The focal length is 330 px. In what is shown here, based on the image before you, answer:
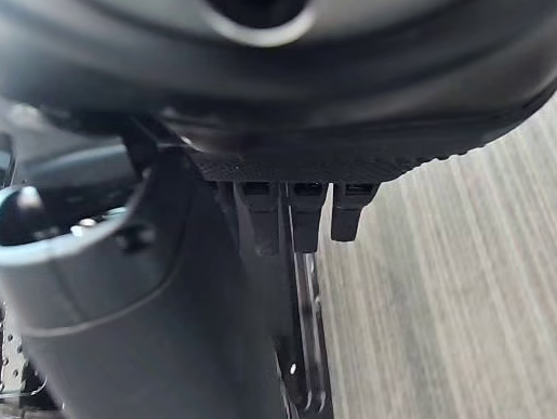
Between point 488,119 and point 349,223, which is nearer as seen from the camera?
point 488,119

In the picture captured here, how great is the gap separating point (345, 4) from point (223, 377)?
2.62 inches

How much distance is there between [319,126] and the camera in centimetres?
6.1

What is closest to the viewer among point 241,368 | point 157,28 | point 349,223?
point 157,28

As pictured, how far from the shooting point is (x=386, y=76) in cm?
5.2

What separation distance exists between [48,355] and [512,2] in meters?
0.086

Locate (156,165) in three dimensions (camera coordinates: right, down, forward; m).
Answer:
(-0.020, -0.007, 0.055)

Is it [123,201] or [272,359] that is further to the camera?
[272,359]

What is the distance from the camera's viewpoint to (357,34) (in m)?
0.047

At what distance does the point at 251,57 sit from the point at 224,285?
4.1cm

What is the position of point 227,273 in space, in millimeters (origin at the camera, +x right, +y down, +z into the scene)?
(-10, 13, 65)

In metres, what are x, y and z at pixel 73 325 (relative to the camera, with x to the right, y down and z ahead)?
(-0.031, 0.017, 0.051)

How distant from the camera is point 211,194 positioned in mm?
64

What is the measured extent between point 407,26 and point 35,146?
5.8 centimetres

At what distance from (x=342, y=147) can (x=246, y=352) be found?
1.91 inches

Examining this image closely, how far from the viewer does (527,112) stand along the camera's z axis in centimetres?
6.4

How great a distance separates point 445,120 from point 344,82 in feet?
0.081

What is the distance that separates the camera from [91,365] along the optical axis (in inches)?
2.13

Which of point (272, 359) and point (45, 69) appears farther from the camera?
point (272, 359)

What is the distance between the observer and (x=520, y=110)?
0.208 feet

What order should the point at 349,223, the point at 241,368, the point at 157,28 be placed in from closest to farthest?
the point at 157,28
the point at 241,368
the point at 349,223

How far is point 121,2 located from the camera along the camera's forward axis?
1.72 inches

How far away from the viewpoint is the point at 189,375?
0.060 meters
